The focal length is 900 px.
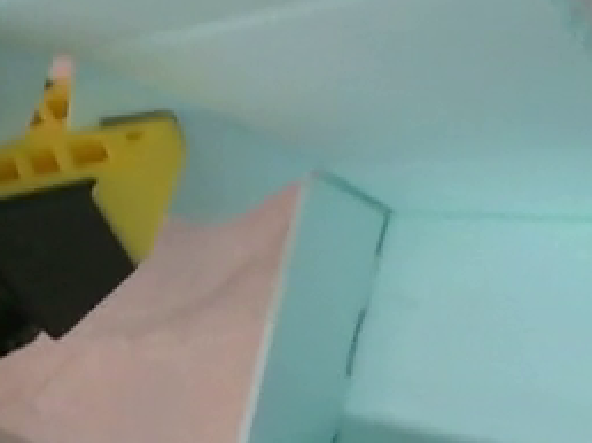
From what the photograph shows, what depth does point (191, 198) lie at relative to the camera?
284mm

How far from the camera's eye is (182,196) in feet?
0.925

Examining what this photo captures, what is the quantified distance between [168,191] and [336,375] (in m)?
0.103

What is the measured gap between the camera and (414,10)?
17.1 cm

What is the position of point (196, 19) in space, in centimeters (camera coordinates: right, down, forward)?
(-2.1, -4.2, 19.2)

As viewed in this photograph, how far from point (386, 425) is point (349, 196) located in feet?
0.263

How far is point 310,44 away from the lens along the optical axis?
0.641 ft

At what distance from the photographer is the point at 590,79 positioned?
0.185 meters

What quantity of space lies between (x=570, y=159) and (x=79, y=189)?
0.126 metres

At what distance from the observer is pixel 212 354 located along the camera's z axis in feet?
1.365

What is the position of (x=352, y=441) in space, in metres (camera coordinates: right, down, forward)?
(0.020, 0.078, 0.315)

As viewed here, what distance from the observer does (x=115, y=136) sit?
24.3 cm

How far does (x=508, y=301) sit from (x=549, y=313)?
0.015 metres

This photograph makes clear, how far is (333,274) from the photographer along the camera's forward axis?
316 millimetres

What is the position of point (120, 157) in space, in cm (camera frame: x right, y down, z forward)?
(-4.7, -1.7, 23.9)

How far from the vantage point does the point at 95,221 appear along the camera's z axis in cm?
23.8
